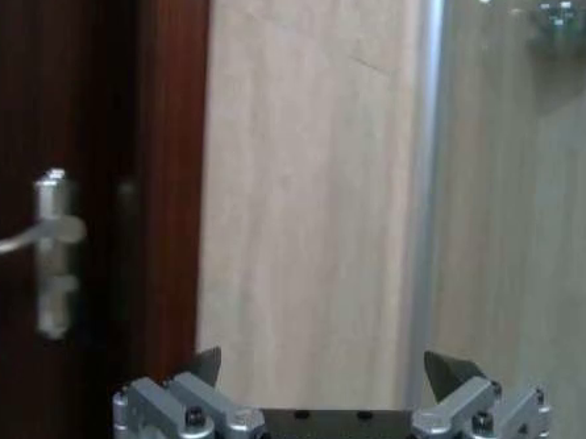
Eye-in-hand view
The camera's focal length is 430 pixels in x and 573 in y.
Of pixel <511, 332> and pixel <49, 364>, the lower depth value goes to pixel <49, 364>.
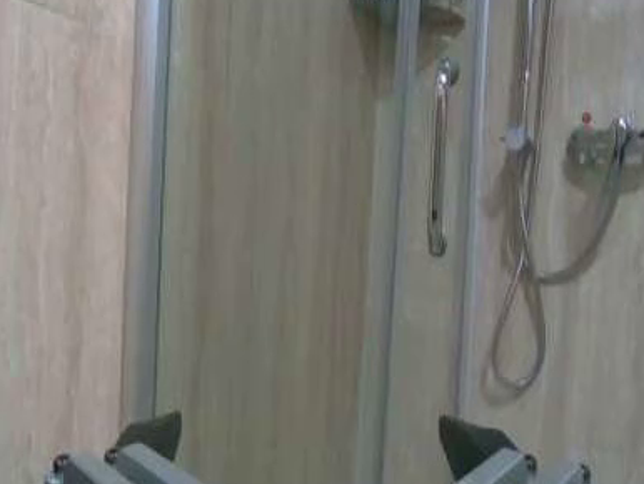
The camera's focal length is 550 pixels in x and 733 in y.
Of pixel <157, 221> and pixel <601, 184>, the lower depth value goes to pixel <157, 221>.
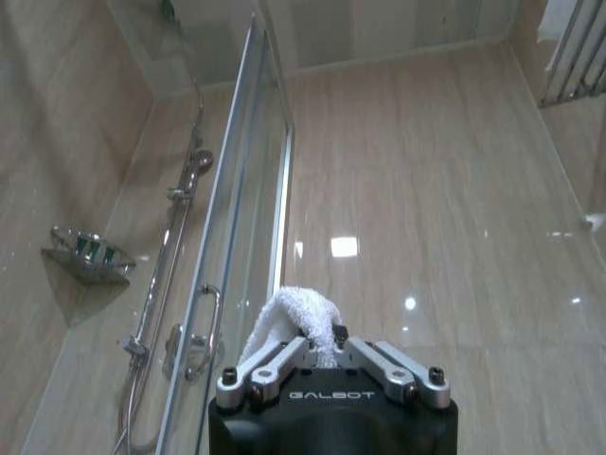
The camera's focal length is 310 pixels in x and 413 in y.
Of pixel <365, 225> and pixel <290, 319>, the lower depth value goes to pixel <290, 319>.
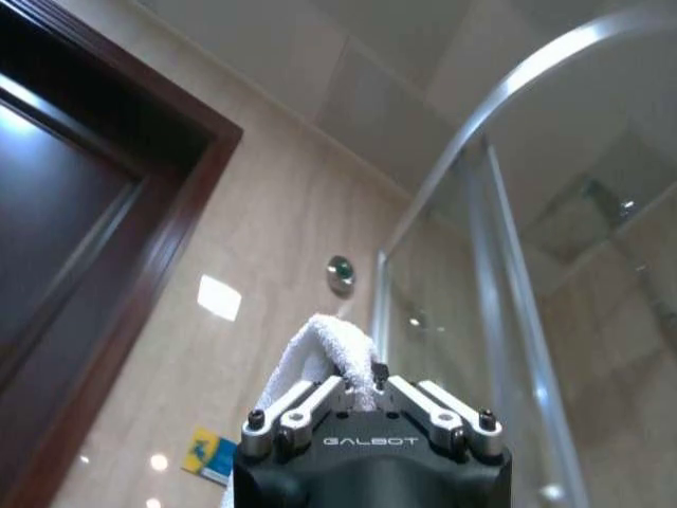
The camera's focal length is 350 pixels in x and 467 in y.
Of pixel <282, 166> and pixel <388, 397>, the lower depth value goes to pixel <388, 397>.
